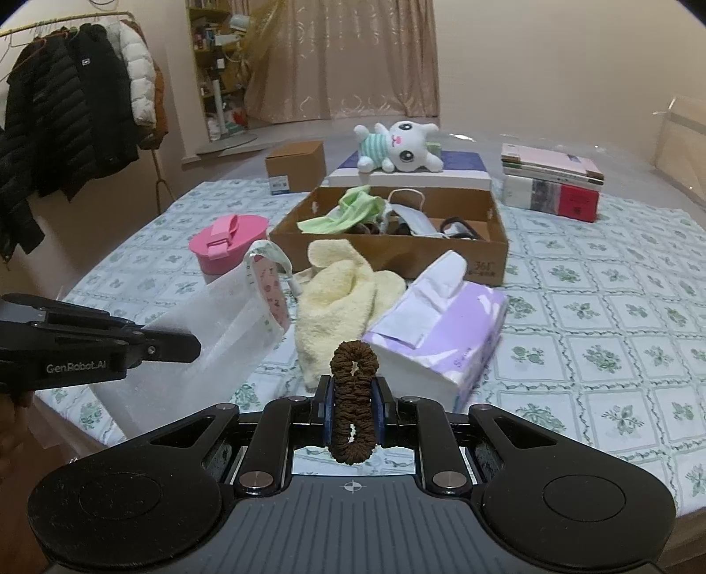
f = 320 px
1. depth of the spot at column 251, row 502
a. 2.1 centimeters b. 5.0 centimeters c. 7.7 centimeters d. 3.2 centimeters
b
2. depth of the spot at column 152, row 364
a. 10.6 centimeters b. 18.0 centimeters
b
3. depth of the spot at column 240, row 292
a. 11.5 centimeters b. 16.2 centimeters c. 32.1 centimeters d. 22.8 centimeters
d
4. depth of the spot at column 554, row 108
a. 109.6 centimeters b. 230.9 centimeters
a
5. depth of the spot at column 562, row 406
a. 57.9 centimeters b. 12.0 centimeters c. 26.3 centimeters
c
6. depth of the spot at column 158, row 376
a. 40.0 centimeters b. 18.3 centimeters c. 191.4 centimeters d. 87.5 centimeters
b
